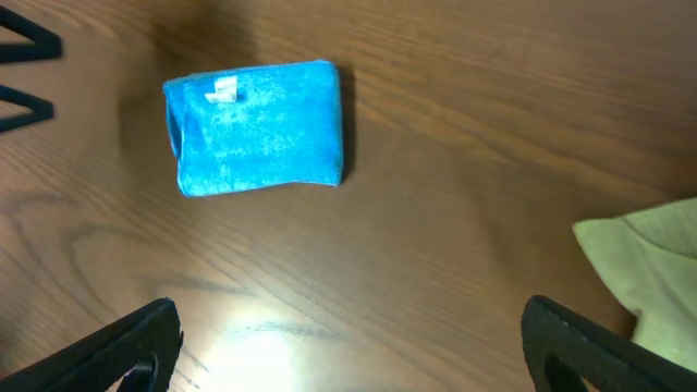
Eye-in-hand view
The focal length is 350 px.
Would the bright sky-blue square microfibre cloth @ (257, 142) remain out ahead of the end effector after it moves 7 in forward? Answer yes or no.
Yes
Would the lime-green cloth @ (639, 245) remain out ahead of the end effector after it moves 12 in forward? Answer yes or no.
No
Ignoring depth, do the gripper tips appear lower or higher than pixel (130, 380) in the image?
Higher
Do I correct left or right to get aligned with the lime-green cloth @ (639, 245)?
Right
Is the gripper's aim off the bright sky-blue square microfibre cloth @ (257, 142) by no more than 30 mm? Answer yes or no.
No
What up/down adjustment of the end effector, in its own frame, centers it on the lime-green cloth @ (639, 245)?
Down by 2.4 in
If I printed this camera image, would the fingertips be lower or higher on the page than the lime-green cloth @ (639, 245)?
Lower
